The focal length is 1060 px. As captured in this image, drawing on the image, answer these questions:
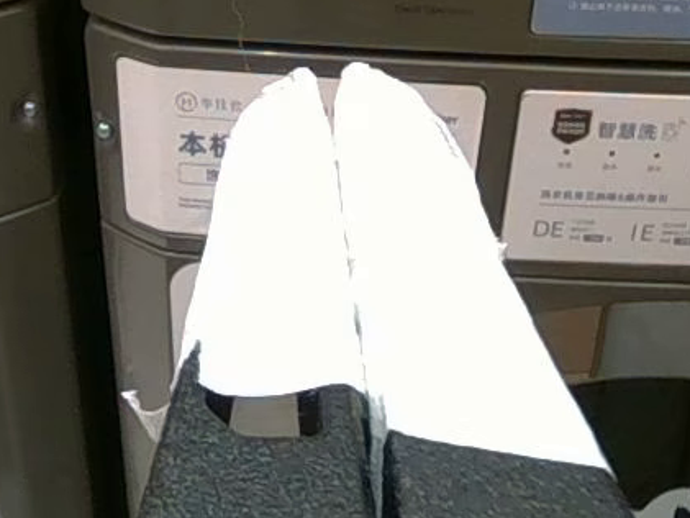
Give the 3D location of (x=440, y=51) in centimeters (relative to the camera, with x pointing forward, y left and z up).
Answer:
(52.3, -4.6, 10.2)

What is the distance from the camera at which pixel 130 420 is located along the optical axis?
0.722m

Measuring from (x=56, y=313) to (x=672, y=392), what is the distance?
1.262 ft

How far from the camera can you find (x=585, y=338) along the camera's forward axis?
0.636 m

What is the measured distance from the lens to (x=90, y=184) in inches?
26.25

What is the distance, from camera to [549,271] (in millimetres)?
600

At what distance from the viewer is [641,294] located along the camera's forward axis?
0.612 m

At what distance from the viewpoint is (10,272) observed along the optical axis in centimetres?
64.9

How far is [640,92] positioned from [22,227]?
1.178 ft

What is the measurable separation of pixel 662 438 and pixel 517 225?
206 millimetres

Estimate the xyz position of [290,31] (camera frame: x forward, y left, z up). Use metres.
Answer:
(0.516, 0.027, 0.111)

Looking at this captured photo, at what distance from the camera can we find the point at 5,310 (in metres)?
0.663

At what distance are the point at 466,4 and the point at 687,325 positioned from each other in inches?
9.61

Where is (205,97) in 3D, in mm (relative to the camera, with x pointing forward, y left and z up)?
(543, 72, 83)

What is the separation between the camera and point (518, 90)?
0.532 m

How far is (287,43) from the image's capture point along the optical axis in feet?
1.717

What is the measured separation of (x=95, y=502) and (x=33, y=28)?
392mm

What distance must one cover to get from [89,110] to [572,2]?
11.71 inches
